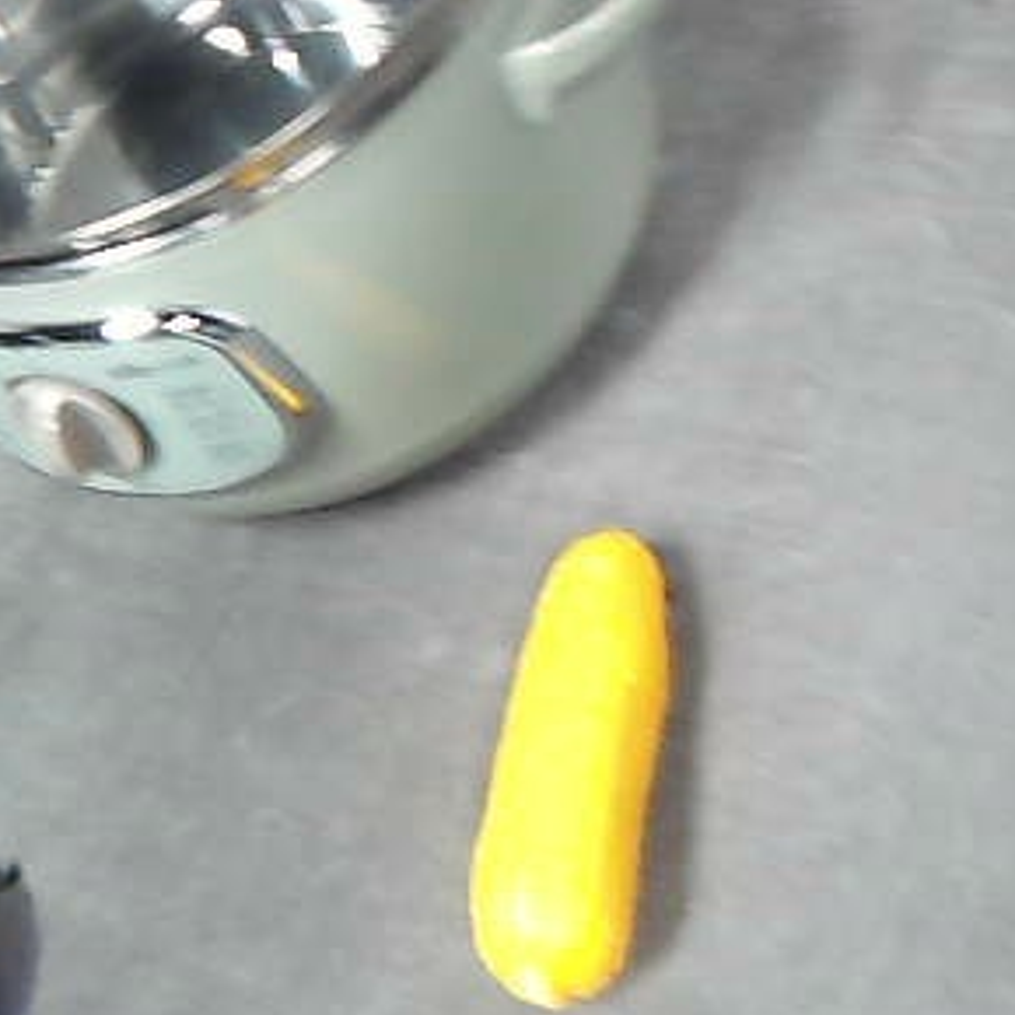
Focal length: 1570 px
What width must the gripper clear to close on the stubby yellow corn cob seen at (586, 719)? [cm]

4.1

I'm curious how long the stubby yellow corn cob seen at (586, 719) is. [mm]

131

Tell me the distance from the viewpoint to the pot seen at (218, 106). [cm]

52.6

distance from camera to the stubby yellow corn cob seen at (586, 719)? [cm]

41.3

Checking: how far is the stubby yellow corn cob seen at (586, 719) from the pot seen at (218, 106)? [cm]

25.8

